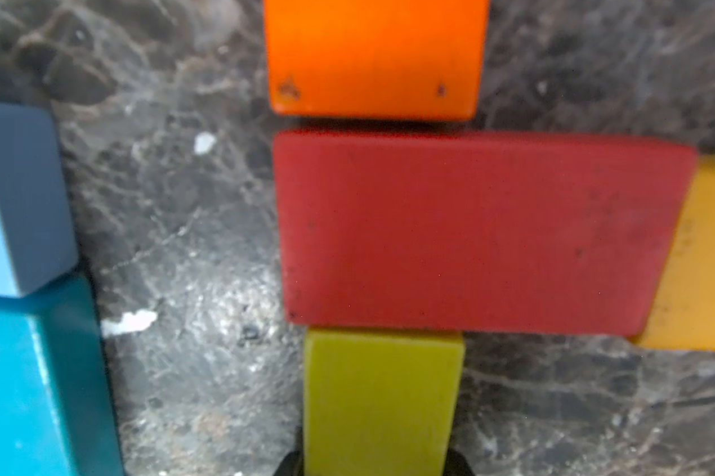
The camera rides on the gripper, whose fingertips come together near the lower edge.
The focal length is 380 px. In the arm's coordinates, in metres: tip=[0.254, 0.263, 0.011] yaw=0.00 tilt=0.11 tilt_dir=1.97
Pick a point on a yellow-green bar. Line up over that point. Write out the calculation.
Yellow-green bar: at (380, 405)
Going straight down, the gripper lands at: (371, 463)
Gap right in the picture ~ 0.002 m
Gap up in the picture ~ 0.029 m
Picture right, in the arm's axes = (cos(yaw), sin(yaw)) = (cos(0.00), sin(0.00)) = (1.000, 0.000)
Picture up, in the arm's axes = (-sin(yaw), cos(yaw)) = (0.000, 1.000)
Move = gap right * picture right + gap up * picture up = 0.002 * (1.000, 0.000) + 0.029 * (0.000, 1.000) = (0.002, 0.029) m
New position = tip + move = (0.254, 0.263) + (0.002, 0.029) = (0.256, 0.292) m
Distance to move = sqrt(0.002**2 + 0.029**2) = 0.029 m
Lined up before the move (within 0.02 m)? 0.029 >= 0.02, so no
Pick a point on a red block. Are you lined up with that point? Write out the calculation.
Red block: at (477, 232)
Going straight down, the gripper lands at: (371, 463)
Gap right in the picture ~ 0.017 m
Gap up in the picture ~ 0.062 m
Picture right, in the arm's axes = (cos(yaw), sin(yaw)) = (cos(0.00), sin(0.00)) = (1.000, 0.000)
Picture up, in the arm's axes = (-sin(yaw), cos(yaw)) = (0.000, 1.000)
Move = gap right * picture right + gap up * picture up = 0.017 * (1.000, 0.000) + 0.062 * (0.000, 1.000) = (0.017, 0.062) m
New position = tip + move = (0.254, 0.263) + (0.017, 0.062) = (0.271, 0.325) m
Distance to move = sqrt(0.017**2 + 0.062**2) = 0.064 m
Lined up (within 0.02 m)? 0.064 >= 0.02, so no
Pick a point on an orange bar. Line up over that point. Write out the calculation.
Orange bar: at (374, 8)
Going straight down, the gripper lands at: (371, 463)
Gap right in the picture ~ 0.000 m
Gap up in the picture ~ 0.091 m
Picture right, in the arm's axes = (cos(yaw), sin(yaw)) = (cos(0.00), sin(0.00)) = (1.000, 0.000)
Picture up, in the arm's axes = (-sin(yaw), cos(yaw)) = (0.000, 1.000)
Move = gap right * picture right + gap up * picture up = 0.000 * (1.000, 0.000) + 0.091 * (0.000, 1.000) = (0.000, 0.091) m
New position = tip + move = (0.254, 0.263) + (0.000, 0.091) = (0.254, 0.354) m
Distance to move = sqrt(0.000**2 + 0.091**2) = 0.091 m
Lined up before the move (within 0.02 m)? 0.091 >= 0.02, so no
